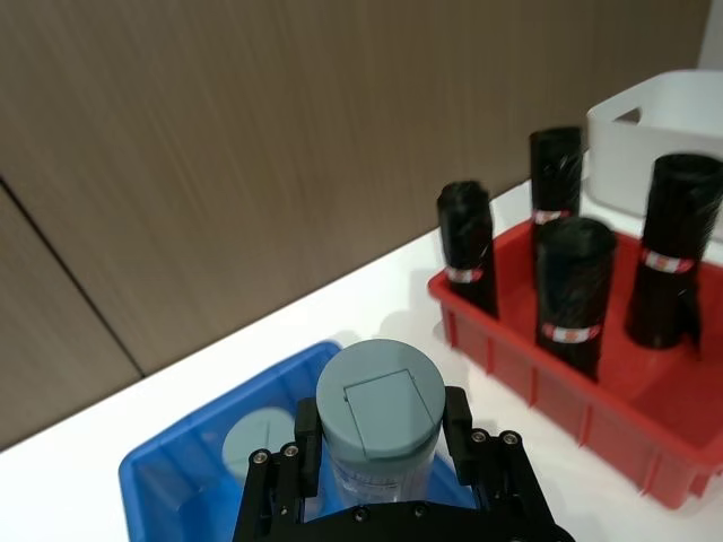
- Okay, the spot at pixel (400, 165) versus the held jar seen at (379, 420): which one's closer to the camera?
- The held jar seen at (379, 420), I think.
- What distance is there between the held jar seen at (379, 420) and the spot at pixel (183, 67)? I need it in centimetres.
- Around 35.6 cm, point to point.
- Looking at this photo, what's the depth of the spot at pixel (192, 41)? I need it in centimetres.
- That's 38.1 cm.
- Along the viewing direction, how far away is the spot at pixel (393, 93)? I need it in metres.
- I'd estimate 0.500 m.
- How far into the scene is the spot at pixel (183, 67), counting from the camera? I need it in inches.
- Around 15.2 in.
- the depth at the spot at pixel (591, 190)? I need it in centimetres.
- Close to 58.3 cm.
